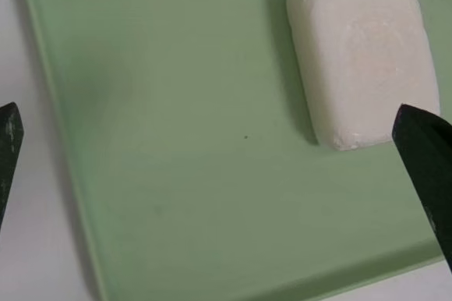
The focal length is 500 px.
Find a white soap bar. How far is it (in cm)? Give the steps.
Pixel: (362, 54)
Edges: (299, 69), (428, 40)
Size in the image = sqrt((428 - 299)^2 + (69 - 40)^2) = 132 px
Physical size ≈ 6.4 cm
Distance from the camera = focal length * physical size / size in the image = 500 * 6.4 / 132 = 24.2 cm
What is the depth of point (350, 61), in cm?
23.5
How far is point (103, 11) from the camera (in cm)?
24.5
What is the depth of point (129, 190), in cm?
24.6
